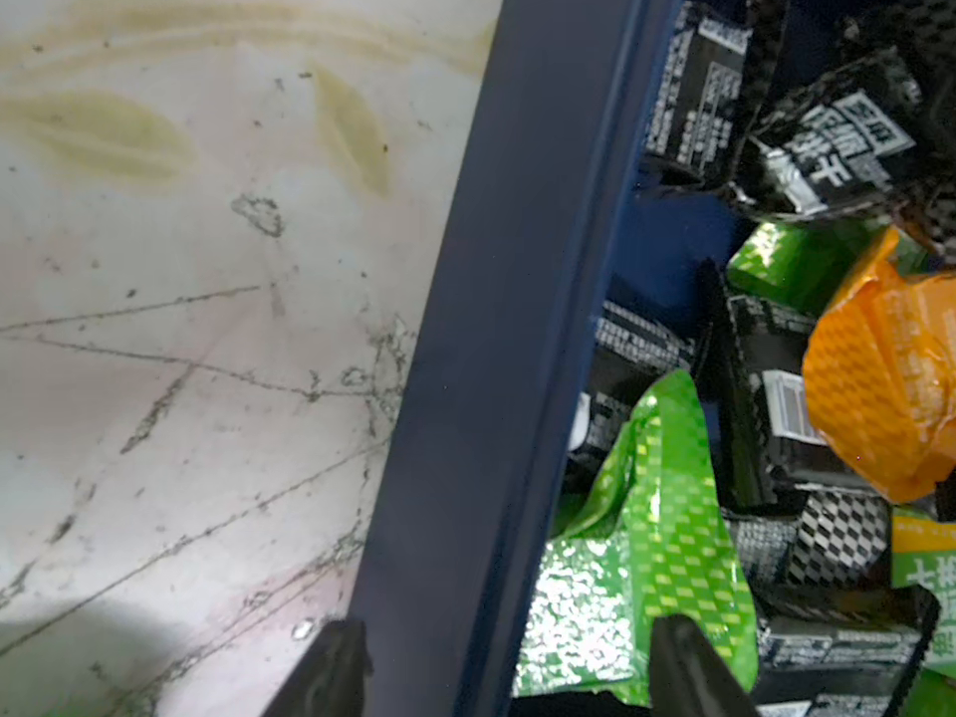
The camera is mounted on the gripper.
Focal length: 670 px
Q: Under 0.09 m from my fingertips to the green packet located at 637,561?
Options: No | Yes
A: Yes
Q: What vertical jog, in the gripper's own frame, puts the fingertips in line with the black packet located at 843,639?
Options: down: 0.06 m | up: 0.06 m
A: down: 0.06 m
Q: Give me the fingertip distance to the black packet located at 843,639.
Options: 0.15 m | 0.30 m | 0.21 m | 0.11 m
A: 0.11 m
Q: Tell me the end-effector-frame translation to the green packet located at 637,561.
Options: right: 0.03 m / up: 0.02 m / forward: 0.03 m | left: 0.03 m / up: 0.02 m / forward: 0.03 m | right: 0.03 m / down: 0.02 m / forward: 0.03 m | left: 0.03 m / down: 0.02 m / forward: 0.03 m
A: right: 0.03 m / down: 0.02 m / forward: 0.03 m
